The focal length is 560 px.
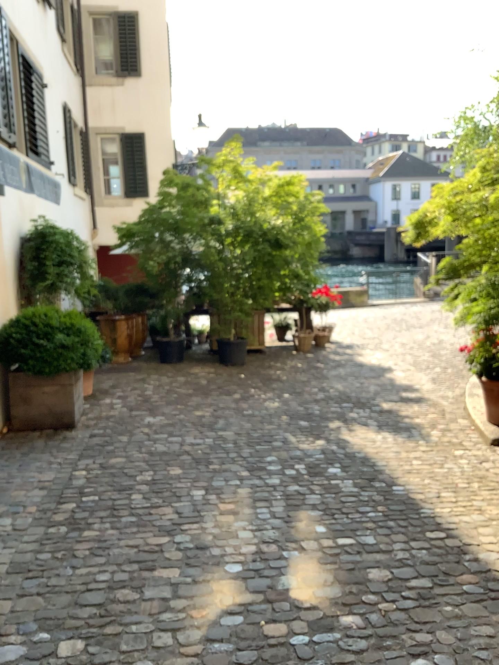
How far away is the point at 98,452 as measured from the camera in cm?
450

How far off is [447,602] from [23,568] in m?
2.01

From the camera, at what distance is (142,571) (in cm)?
273

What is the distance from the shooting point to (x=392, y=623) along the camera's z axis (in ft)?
7.64

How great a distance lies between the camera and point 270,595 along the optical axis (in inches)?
99.7

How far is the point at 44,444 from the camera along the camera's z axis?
185 inches

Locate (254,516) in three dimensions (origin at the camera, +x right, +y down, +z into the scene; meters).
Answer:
(0.02, 1.11, 3.34)

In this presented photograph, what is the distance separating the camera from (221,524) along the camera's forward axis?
3.24 metres

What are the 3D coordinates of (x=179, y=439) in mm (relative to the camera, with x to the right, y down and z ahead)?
(-617, 941, 4871)

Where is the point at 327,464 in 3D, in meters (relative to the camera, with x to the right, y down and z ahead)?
(0.58, 1.01, 4.23)

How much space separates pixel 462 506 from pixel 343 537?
914 millimetres

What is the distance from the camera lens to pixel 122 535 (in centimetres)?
310

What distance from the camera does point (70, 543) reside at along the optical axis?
3.02m

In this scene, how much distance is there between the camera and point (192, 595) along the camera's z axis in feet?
8.32

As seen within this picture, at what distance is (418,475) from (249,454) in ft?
4.24
